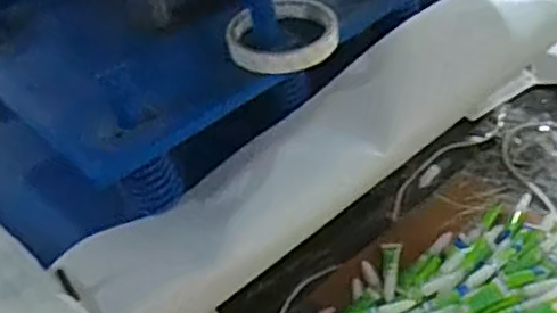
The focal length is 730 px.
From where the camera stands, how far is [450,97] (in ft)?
2.087

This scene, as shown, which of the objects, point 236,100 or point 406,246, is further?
point 406,246

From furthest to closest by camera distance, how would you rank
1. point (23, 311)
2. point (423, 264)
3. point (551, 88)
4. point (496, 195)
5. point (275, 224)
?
point (551, 88) > point (496, 195) > point (423, 264) > point (275, 224) > point (23, 311)

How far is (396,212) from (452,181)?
7.4cm

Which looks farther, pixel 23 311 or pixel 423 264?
pixel 423 264

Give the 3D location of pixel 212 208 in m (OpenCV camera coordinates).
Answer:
(-0.051, 0.041, 0.576)

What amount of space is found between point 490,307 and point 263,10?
311mm

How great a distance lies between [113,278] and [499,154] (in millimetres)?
458

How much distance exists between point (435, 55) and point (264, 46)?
5.86 inches

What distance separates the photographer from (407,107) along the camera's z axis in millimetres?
615

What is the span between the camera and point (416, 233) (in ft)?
2.388

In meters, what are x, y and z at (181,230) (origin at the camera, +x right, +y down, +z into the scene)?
(-0.074, 0.057, 0.568)

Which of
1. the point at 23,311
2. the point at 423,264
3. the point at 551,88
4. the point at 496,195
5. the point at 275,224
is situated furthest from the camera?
the point at 551,88

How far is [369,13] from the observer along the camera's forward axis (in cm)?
63.6

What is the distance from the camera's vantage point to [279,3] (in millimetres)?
621

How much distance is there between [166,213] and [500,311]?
0.290m

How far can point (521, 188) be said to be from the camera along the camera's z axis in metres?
0.752

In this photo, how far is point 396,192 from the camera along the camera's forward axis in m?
0.783

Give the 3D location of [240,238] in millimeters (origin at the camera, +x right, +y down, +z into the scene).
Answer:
(-29, 64, 567)

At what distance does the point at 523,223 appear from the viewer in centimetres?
70.4

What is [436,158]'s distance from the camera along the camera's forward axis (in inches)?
31.95

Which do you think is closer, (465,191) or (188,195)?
(188,195)

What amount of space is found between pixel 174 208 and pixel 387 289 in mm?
215
